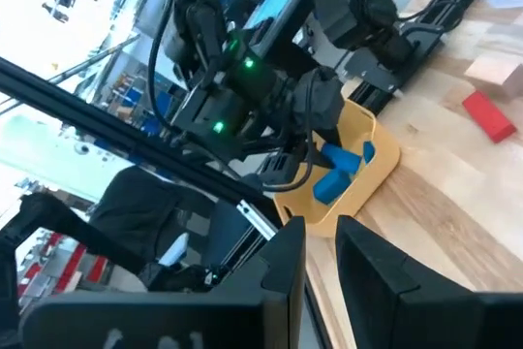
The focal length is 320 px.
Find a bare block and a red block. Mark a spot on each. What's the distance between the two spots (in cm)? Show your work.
Bare block: pixel (497, 76), depth ≈ 35.7 cm
Red block: pixel (479, 107), depth ≈ 37.5 cm
Gap across the image ≈ 3.3 cm
Depth gap = 37.5 - 35.7 = 1.8 cm
Distance = √(gap across the image² + depth gap²) = √(3.3² + 1.8²) = 3.8 cm
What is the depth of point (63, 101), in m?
0.43
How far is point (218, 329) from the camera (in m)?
0.04
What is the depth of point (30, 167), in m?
3.38
